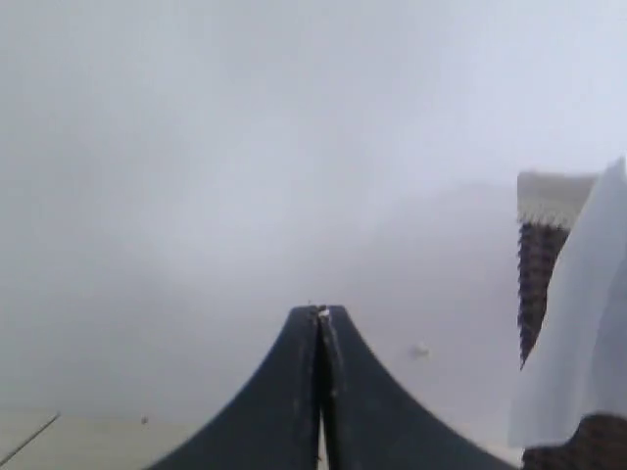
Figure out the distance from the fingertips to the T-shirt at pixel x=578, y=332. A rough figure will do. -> 30cm
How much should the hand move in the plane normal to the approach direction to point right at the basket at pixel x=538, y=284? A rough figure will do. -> right: 22cm, down: 16cm
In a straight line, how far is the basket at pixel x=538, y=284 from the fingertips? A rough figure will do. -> 42cm
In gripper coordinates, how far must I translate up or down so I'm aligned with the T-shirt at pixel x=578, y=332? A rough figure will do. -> down: 13cm
